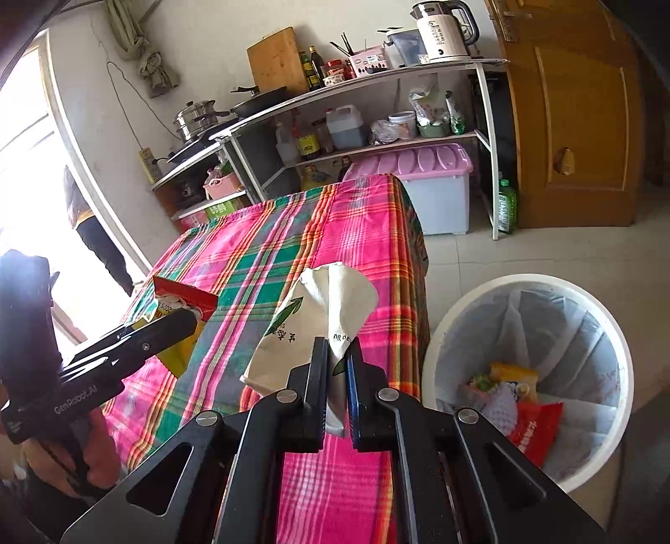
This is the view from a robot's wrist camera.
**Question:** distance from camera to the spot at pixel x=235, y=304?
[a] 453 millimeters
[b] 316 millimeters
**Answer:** b

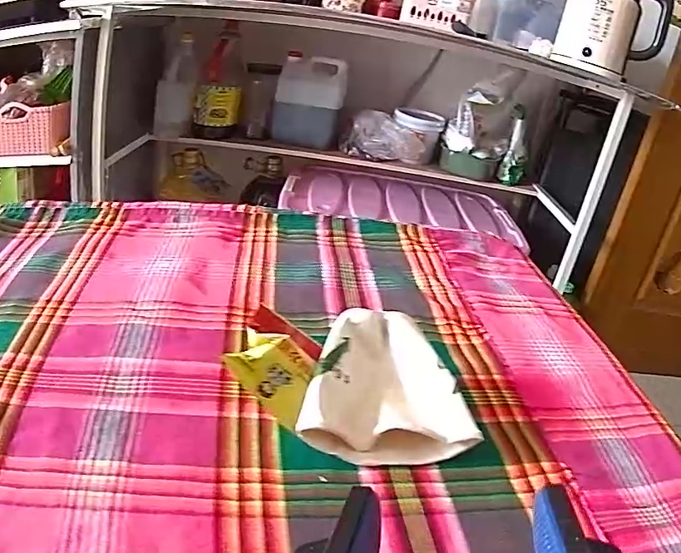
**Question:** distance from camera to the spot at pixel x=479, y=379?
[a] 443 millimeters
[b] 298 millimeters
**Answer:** b

